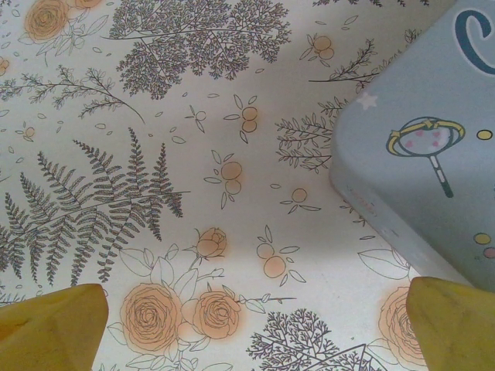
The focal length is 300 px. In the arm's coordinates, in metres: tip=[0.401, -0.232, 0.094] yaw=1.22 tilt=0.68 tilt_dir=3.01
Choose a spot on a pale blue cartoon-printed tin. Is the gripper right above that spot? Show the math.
Pale blue cartoon-printed tin: pixel (413, 150)
Spot straight below the gripper: (278, 275)
Error right in the picture ~ 0.050 m
Error up in the picture ~ 0.044 m
Picture right, in the arm's axes = (cos(yaw), sin(yaw)) = (cos(1.22), sin(1.22)) = (0.344, 0.939)
Picture up, in the arm's axes = (-sin(yaw), cos(yaw)) = (-0.939, 0.344)
Move = error right * picture right + error up * picture up = 0.050 * (0.344, 0.939) + 0.044 * (-0.939, 0.344) = (-0.024, 0.062) m
Target = tip + move = (0.401, -0.232) + (-0.024, 0.062) = (0.377, -0.170) m
Length of the move = sqrt((-0.024)**2 + 0.062**2) = 0.066 m
Lined up (within 0.02 m)? 0.066 >= 0.02, so no
